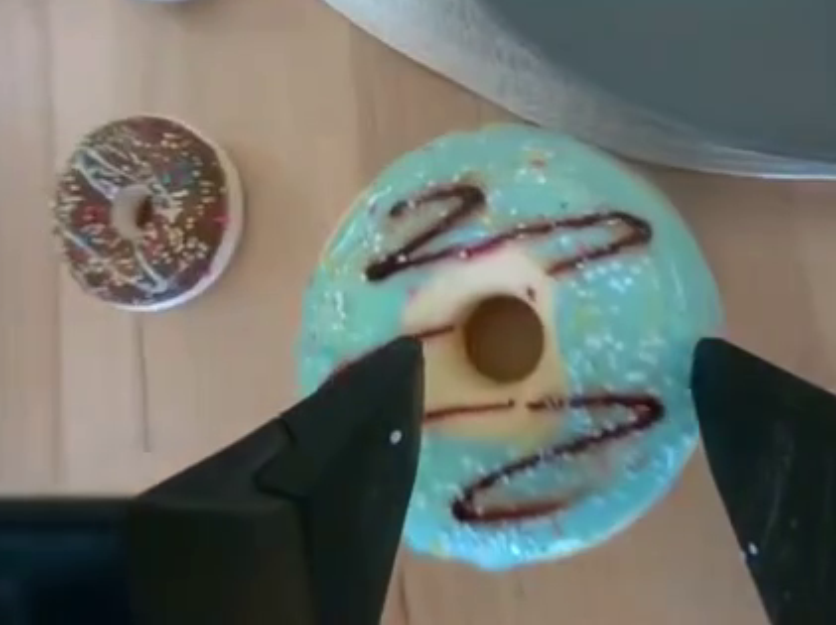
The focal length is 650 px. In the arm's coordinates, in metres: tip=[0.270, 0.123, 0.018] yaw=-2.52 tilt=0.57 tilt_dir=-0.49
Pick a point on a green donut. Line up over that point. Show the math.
Green donut: at (507, 334)
Where the gripper would land: (568, 377)
Gap right in the image ≈ -0.011 m
Gap up in the image ≈ 0.008 m
Image right, in the arm's axes = (cos(yaw), sin(yaw)) = (cos(-2.52), sin(-2.52)) = (-0.813, -0.582)
Image up, in the arm's axes = (-sin(yaw), cos(yaw)) = (0.582, -0.813)
Move = gap right × image right + gap up × image up = -0.011 × (-0.813, -0.582) + 0.008 × (0.582, -0.813) = (0.014, 0.000) m
Target = tip + move = (0.270, 0.123) + (0.014, 0.000) = (0.284, 0.123) m
Distance to move = √(0.014² + 0.000²) = 0.014 m
Already lined up (within 0.02 m)? 0.014 < 0.02, so yes
